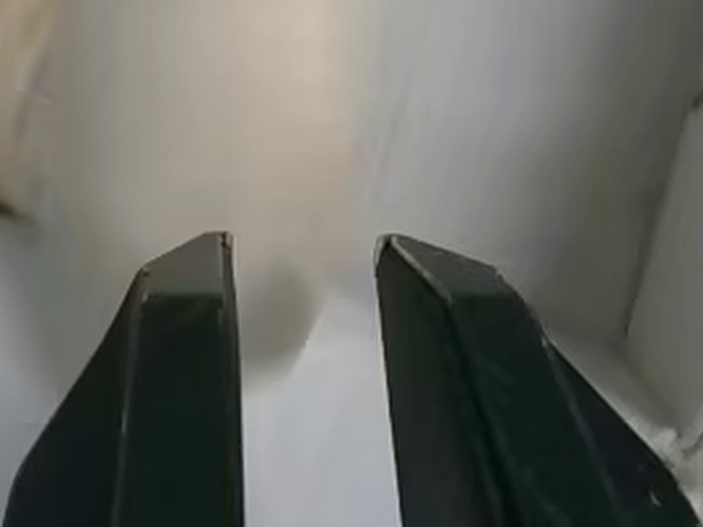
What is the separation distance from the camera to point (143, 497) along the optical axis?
2.51 inches

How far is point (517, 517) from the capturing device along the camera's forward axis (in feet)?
0.215

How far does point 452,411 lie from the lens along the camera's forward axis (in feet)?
0.242

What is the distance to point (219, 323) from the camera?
7.7cm

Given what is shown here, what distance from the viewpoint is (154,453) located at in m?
0.066

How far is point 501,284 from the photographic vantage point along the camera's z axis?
0.270 ft

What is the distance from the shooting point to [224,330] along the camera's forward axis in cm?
7.6

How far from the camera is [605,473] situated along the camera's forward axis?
0.068 meters

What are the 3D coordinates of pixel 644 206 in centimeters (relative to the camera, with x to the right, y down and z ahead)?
(5.8, -1.2, 21.4)

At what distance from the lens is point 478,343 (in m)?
0.076
